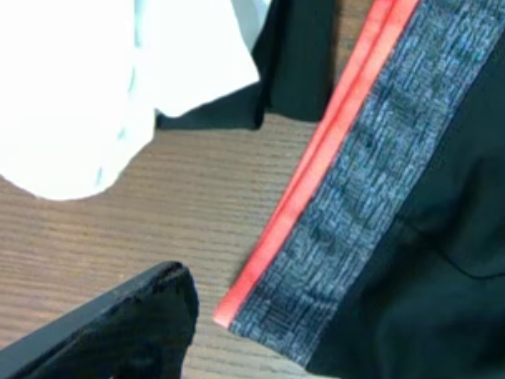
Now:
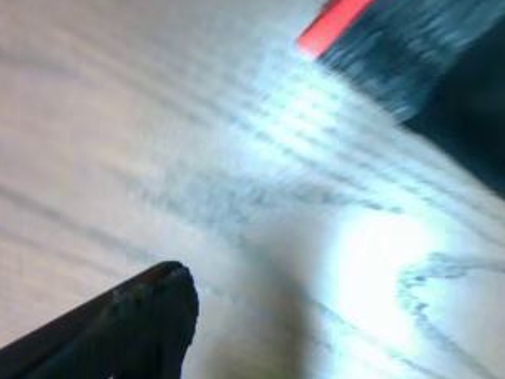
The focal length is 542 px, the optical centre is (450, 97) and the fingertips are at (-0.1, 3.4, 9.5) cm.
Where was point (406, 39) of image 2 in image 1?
[295, 297]
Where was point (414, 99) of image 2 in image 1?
[308, 347]
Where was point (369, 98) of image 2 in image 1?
[274, 352]
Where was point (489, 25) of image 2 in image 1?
[359, 270]
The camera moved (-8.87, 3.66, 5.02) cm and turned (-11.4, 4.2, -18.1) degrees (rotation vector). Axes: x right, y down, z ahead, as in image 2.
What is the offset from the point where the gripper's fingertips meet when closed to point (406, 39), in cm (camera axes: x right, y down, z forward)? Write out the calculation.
Match in image 1: (295, 297)
Lens distortion: small
With the camera's turn undone = (295, 297) rotated by (11.4, -4.2, 18.1) degrees = (222, 125)
Parallax in x = 222 - 406 = -184 px
Pixels from centre = 222 - 450 = -228 px
Depth = (focal length × move right - pixels from centre × move ahead) / parallax = (542 × (-8.87) - (-228) × 5.02) / (-184) = (-4807.54 - (-1144.56)) / (-184) = -3662.98 / (-184) = 19.9 cm
Right of the camera = (x - centre x) × depth / focal length = (406 - 450) × 19.9 / 542 = -1.6 cm
Down from the camera = (y - centre y) × depth / focal length = (39 - 97) × 19.9 / 542 = -2.1 cm
Offset = (right, down, depth) - fingertips = (-1.6, -2.1, 19.9) - (-0.1, 3.4, 9.5) = (-1.5, -5.5, 10.4) cm
Between the fingers? no
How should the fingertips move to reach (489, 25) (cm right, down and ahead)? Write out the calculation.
Match in image 1: (359, 270)
Lens distortion: small
With the camera's turn undone = (359, 270) rotated by (11.4, -4.2, 18.1) degrees = (290, 119)
Parallax in x = 290 - 489 = -199 px
Pixels from centre = 290 - 450 = -160 px
Depth = (focal length × move right - pixels from centre × move ahead) / parallax = (542 × (-8.87) - (-160) × 5.02) / (-199) = (-4807.54 - (-803.2)) / (-199) = -4004.34 / (-199) = 20.1 cm
Right of the camera = (x - centre x) × depth / focal length = (489 - 450) × 20.1 / 542 = 1.4 cm
Down from the camera = (y - centre y) × depth / focal length = (25 - 97) × 20.1 / 542 = -2.7 cm
Offset = (right, down, depth) - fingertips = (1.4, -2.7, 20.1) - (-0.1, 3.4, 9.5) = (1.5, -6.1, 10.6) cm
Between the fingers? no
